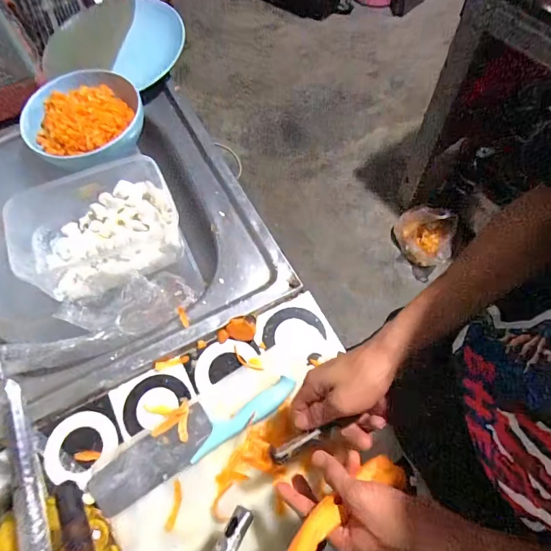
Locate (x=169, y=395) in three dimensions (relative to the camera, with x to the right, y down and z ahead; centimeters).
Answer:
(-13.5, 15.2, 50.2)

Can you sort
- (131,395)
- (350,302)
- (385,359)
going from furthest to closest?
(350,302) → (131,395) → (385,359)

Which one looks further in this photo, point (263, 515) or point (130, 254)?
point (130, 254)

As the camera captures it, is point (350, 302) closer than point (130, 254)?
No

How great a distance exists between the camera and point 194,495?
1.468 feet

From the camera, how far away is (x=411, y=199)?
1.455m

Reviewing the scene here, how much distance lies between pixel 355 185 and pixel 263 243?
3.516 ft

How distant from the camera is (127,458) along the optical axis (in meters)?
0.466

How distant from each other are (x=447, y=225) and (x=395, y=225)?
0.193 meters

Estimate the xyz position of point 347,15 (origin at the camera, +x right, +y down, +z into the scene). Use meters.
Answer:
(0.342, -1.235, 1.882)

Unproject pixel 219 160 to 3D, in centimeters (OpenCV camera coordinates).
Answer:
(-8.9, -18.4, 63.4)

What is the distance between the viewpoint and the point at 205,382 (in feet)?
1.667

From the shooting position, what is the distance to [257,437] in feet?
1.547

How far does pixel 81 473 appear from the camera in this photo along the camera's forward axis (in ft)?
1.517

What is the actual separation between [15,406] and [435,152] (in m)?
1.346

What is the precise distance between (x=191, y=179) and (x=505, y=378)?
523 millimetres

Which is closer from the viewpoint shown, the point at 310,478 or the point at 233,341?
the point at 310,478

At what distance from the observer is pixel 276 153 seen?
163.8 centimetres

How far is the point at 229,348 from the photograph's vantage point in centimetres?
52.8

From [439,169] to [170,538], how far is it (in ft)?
4.350

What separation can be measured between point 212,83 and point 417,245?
109.9cm

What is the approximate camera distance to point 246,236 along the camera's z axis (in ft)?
1.921

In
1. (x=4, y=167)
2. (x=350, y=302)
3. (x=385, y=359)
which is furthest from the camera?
(x=350, y=302)
